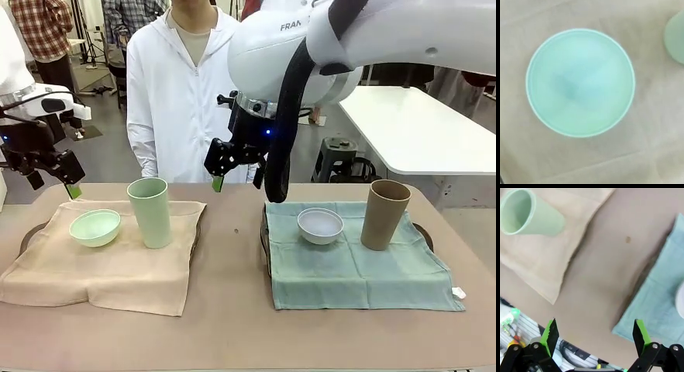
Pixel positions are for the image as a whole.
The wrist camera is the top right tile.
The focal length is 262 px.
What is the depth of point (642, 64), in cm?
30.0
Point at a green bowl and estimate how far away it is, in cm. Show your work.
Pixel: (581, 83)
Endpoints: (580, 29), (580, 137)
Size in the image = 137 - 29 = 108 px
Real size ~ 11.8 cm
Distance from the camera = focal length * real size / size in the image = 262 * 11.8 / 108 = 28.6 cm
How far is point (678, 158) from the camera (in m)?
0.320
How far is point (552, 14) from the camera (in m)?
0.294
